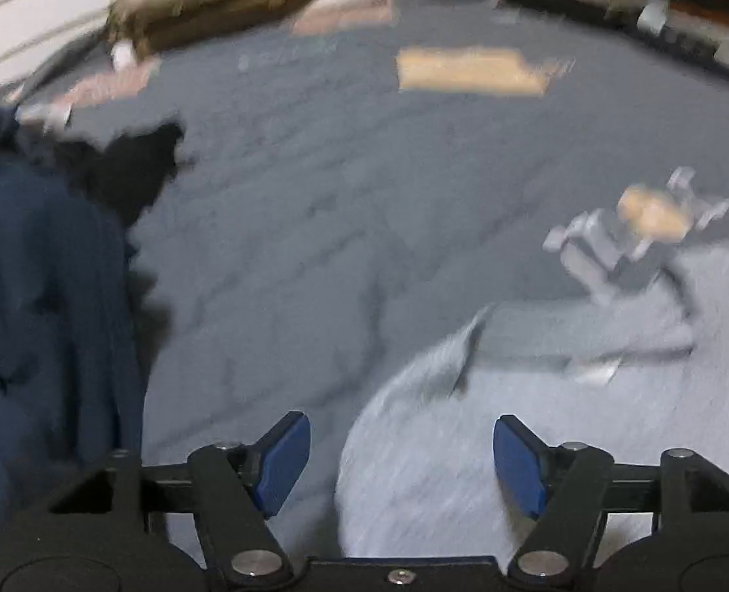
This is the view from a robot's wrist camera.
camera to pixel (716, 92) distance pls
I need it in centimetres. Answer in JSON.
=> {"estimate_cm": 54.6}
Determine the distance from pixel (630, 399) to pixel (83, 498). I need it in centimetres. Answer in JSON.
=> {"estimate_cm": 22.7}
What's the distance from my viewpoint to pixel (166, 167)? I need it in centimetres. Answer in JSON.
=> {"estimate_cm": 43.5}
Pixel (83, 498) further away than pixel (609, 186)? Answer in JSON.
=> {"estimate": false}
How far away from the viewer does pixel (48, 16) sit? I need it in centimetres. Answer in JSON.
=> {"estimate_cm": 95.9}
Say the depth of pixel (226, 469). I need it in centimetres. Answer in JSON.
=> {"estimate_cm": 9.3}
